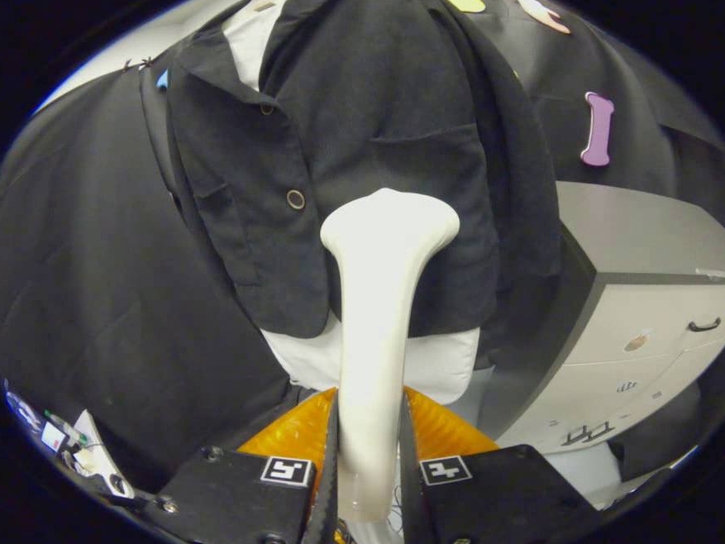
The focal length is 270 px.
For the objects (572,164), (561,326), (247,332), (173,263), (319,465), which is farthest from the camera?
(247,332)

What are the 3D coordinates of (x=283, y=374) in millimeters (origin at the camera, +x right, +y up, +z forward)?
(-453, -664, 1364)

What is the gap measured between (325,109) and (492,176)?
0.605 ft

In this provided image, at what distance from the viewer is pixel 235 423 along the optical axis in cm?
107.5

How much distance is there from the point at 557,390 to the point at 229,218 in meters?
0.538

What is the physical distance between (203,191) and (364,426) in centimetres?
35.0

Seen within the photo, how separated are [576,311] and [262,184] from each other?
362 millimetres

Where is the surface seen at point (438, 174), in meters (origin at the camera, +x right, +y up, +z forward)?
(0.065, 0.098, 0.211)

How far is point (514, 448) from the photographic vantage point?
0.058 meters

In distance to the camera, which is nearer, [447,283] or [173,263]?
[447,283]

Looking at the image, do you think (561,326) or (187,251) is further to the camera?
(187,251)

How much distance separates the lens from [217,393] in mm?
1006

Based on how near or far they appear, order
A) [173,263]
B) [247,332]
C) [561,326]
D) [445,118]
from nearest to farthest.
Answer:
[445,118] → [561,326] → [173,263] → [247,332]

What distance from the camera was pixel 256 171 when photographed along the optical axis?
25.3cm

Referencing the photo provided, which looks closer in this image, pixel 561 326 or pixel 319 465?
pixel 319 465

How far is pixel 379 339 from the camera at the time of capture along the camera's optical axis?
12.2 centimetres

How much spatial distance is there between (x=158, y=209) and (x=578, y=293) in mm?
1133

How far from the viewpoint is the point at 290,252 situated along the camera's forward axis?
28.3 centimetres

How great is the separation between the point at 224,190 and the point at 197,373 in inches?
41.33

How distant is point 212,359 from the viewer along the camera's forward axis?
0.988m

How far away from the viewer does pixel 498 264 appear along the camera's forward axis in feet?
0.840

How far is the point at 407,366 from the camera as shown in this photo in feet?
1.063

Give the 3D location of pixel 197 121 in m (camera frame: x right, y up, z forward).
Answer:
(-0.210, 0.222, 0.230)
